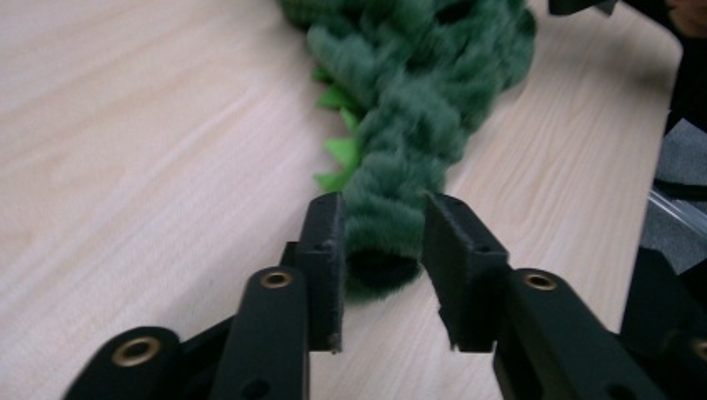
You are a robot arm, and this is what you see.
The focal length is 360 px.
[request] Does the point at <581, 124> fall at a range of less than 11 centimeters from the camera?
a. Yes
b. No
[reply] b
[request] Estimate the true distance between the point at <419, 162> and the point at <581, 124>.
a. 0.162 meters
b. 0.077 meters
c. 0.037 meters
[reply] a
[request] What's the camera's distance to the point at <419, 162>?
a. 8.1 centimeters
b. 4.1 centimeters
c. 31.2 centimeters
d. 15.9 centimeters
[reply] d
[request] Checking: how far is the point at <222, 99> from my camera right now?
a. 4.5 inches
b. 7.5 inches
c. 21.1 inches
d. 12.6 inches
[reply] b
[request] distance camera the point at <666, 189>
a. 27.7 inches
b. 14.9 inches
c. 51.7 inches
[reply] c
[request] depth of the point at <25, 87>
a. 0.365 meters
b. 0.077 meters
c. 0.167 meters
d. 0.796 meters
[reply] c
